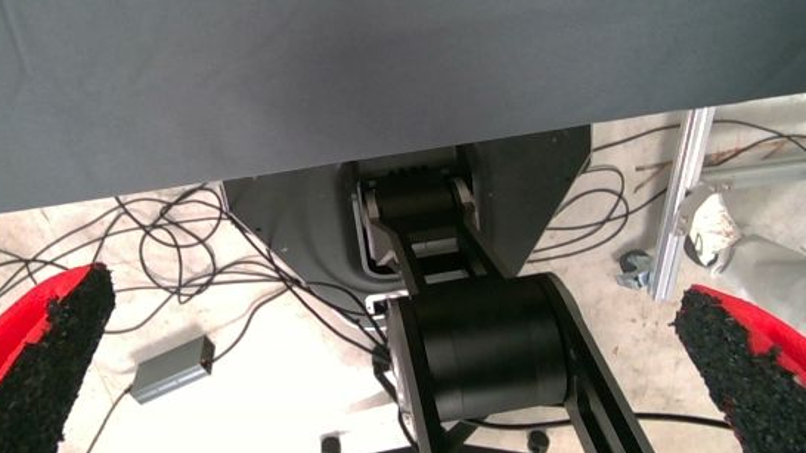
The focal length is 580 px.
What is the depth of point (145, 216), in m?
1.232
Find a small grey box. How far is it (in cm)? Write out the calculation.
Position in the image: (171, 368)
Edge pixels: (130, 388), (213, 350)
Size in the image = sqrt((213 - 130)^2 + (388 - 350)^2) = 91 px
Physical size ≈ 22.5 cm
Distance = focal length * physical size / size in the image = 580 * 22.5 / 91 = 143.4 cm
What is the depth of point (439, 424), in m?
0.449
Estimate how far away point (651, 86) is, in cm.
26.5
